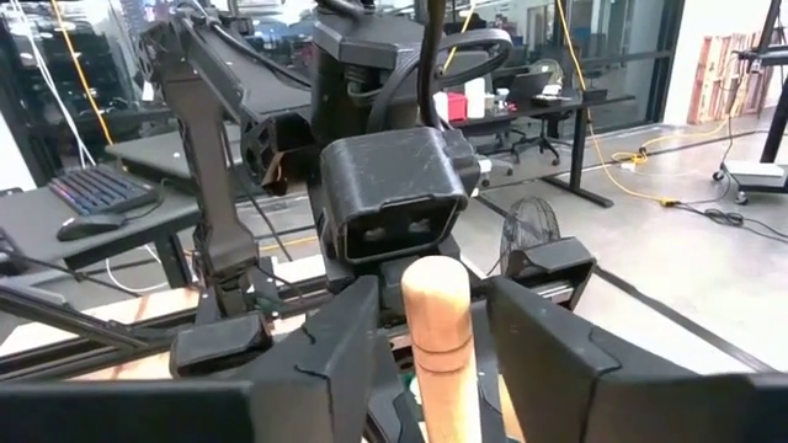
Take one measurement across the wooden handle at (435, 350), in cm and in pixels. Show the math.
Real size ≈ 1.5 cm
Opposite edges: (413, 352), (473, 347)
Apparent size = √((473 - 413)² + (352 - 347)²) = 60 px
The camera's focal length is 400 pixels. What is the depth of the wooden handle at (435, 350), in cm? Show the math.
Distance from the camera = focal length × real size / apparent size = 400 × 1.5 / 60 = 10.0 cm
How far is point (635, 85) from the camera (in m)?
4.757
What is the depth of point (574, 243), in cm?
18.7
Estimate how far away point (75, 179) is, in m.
1.154
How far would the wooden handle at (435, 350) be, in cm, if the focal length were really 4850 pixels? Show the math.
Distance from the camera = focal length × real size / apparent size = 4850 × 1.5 / 60 = 121.2 cm
